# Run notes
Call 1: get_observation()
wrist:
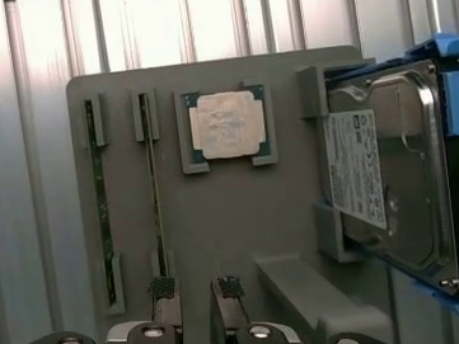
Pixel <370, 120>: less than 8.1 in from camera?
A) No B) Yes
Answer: A
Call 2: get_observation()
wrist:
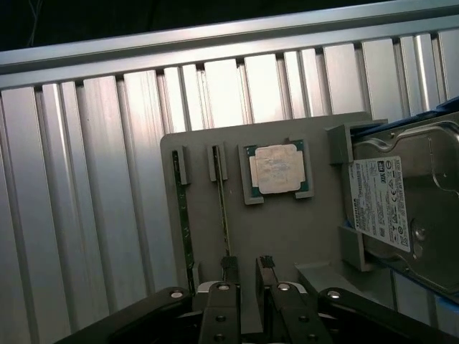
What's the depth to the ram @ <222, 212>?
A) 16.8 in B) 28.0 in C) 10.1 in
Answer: C
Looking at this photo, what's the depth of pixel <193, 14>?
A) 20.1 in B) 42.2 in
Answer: B
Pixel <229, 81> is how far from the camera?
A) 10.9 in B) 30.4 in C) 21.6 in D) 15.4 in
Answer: A
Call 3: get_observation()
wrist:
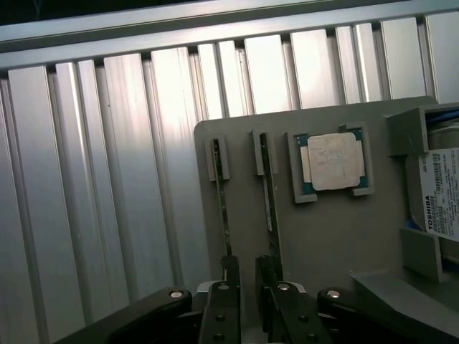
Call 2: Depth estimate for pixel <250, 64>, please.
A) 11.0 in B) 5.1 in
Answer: A
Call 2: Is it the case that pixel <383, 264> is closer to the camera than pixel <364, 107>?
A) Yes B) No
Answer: A
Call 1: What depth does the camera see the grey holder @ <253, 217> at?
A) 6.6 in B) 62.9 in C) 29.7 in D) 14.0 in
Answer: D
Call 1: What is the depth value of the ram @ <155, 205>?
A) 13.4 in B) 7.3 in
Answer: A
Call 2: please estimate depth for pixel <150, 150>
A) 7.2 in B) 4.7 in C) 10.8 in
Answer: C
